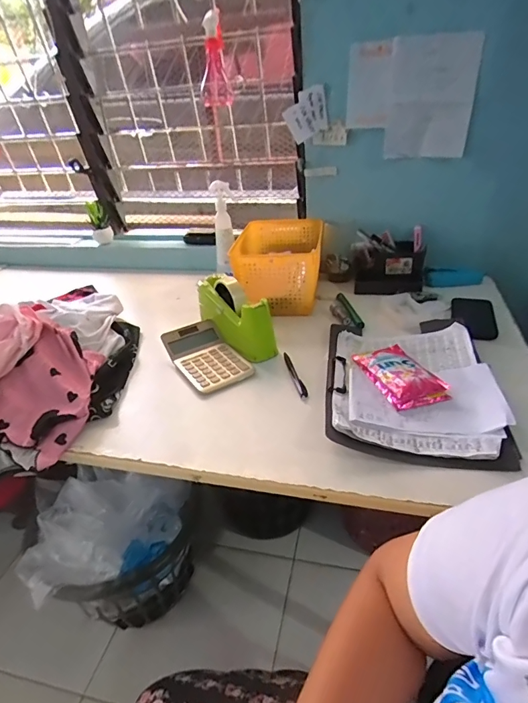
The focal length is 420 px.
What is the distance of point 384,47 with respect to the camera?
82.2 centimetres

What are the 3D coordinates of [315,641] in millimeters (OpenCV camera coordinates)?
(118, 662, 946)

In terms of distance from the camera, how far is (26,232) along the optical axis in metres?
1.343

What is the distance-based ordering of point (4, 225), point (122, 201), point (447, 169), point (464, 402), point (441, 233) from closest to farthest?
point (464, 402) < point (447, 169) < point (441, 233) < point (122, 201) < point (4, 225)

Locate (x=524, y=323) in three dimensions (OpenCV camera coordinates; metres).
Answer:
(0.619, -0.066, 0.985)

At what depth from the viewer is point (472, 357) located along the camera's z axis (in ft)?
2.173

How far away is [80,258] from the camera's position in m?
1.263

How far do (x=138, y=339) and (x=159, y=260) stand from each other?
0.450 meters

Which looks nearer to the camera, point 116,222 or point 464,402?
point 464,402

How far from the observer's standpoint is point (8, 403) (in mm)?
614

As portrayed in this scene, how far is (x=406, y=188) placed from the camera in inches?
38.77

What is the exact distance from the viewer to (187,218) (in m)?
1.247

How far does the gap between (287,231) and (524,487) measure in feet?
2.785

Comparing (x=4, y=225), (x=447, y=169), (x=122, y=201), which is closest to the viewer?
(x=447, y=169)

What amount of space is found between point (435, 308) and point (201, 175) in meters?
0.876

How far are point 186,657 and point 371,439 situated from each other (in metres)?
0.805

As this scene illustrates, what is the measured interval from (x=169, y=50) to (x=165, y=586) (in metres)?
1.393

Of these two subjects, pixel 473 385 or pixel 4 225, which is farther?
pixel 4 225

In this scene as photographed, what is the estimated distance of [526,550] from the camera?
226 millimetres

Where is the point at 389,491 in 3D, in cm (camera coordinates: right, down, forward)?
(14.8, 16.4, 48.8)

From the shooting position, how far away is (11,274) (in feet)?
4.303

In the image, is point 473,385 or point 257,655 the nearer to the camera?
point 473,385

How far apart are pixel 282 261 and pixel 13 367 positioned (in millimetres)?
497
